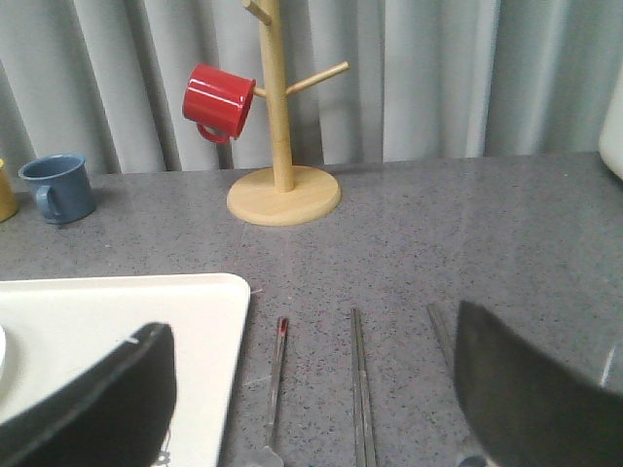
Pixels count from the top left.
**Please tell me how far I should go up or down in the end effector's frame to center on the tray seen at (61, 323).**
Down by 17.0 cm.

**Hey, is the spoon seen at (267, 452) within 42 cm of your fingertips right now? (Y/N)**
Y.

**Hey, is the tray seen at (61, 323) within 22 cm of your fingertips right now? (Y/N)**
N.

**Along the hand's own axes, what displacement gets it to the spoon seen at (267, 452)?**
Left by 3.2 cm, down by 18.7 cm, forward by 15.0 cm.

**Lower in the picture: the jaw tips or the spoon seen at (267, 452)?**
The spoon seen at (267, 452).

